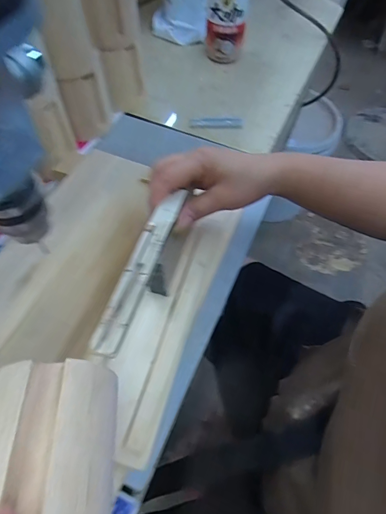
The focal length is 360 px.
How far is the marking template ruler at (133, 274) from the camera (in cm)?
27.2
